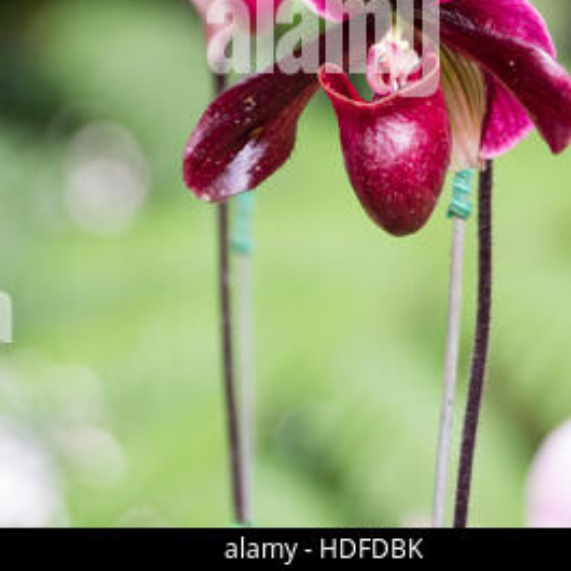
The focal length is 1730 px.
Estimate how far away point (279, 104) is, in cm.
41.3
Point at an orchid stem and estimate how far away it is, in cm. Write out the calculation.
Location: (231, 354)
Edges: (214, 78), (240, 522)
Apparent span = sqrt((240 - 214)^2 + (522 - 78)^2) = 445 px
Physical span ≈ 11.2 cm
Distance from the camera = focal length * physical span / apparent span = 1730 * 11.2 / 445 = 43.5 cm
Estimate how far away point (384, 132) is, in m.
0.387
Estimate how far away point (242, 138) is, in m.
0.408
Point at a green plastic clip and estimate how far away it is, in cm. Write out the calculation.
Location: (244, 225)
Edges: (242, 253), (246, 192)
Apparent span = sqrt((246 - 242)^2 + (253 - 192)^2) = 61 px
Physical span ≈ 1.6 cm
Distance from the camera = focal length * physical span / apparent span = 1730 * 1.6 / 61 = 45.4 cm
